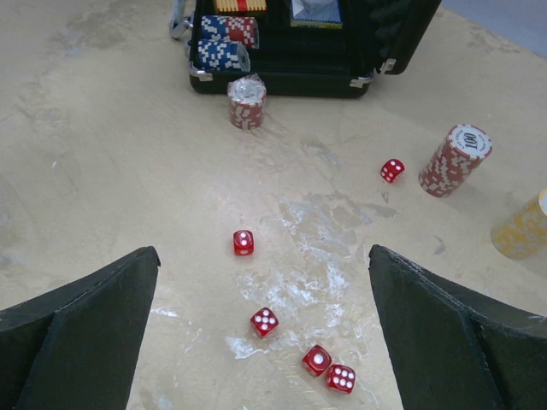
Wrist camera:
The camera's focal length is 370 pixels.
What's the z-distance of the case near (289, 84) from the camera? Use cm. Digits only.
42.3
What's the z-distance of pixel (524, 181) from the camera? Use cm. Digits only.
40.7
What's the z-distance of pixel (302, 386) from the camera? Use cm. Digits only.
28.5
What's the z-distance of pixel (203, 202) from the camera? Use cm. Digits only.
35.9
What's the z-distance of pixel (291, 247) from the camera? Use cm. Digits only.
34.4
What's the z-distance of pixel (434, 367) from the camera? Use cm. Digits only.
9.4
